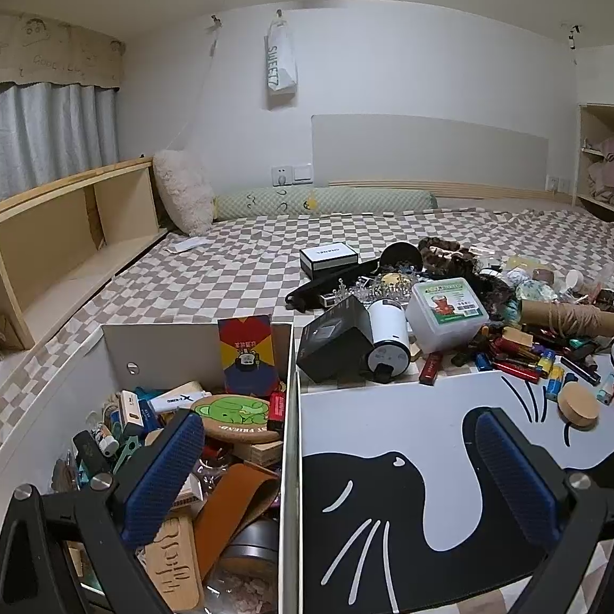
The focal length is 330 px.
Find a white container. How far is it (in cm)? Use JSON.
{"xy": [445, 314], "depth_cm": 44.5}
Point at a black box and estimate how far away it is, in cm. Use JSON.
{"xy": [335, 340], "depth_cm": 42.1}
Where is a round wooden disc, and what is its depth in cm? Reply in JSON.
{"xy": [578, 403], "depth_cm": 33.0}
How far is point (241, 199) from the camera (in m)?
1.194
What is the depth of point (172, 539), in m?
0.174
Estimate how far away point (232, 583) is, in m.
0.184
